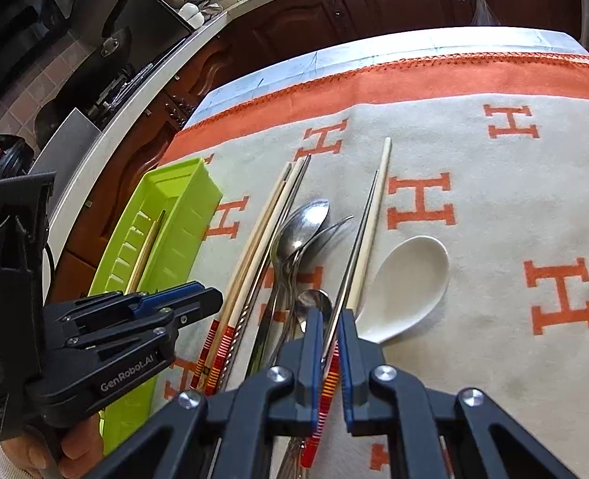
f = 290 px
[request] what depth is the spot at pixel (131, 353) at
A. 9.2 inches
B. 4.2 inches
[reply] B
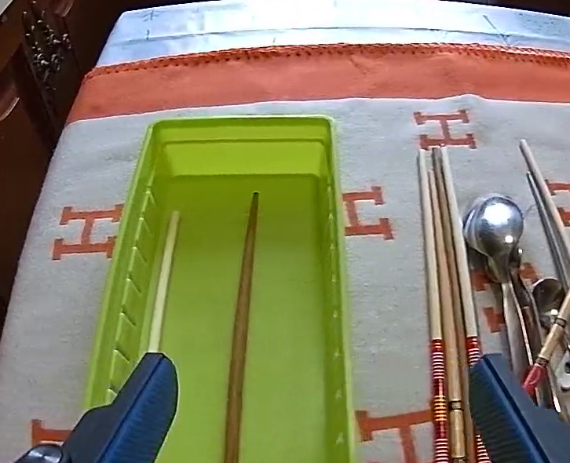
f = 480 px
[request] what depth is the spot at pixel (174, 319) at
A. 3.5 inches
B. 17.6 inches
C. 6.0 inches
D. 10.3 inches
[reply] D
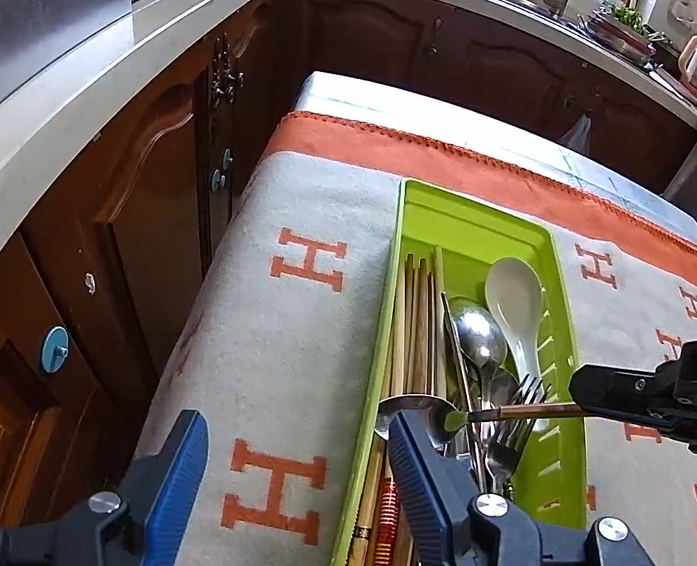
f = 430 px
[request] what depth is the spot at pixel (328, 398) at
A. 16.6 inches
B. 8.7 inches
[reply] B
